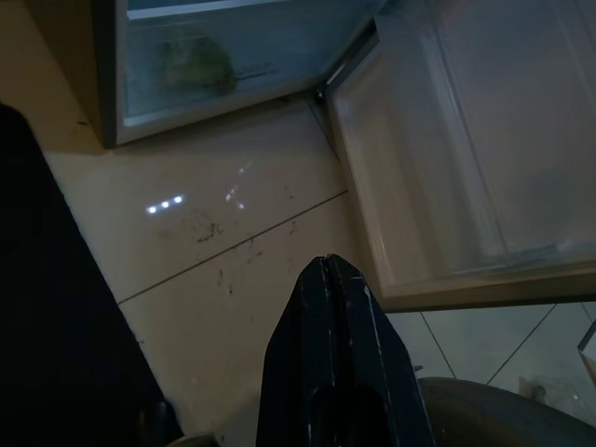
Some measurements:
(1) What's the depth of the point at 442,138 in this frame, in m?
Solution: 0.580
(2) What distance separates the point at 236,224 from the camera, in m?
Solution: 0.768
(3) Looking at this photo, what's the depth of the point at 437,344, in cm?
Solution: 87.6
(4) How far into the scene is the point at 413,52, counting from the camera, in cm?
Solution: 59.9
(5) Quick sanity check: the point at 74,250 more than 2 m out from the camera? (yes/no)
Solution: No.
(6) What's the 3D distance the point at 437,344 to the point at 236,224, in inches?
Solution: 21.4
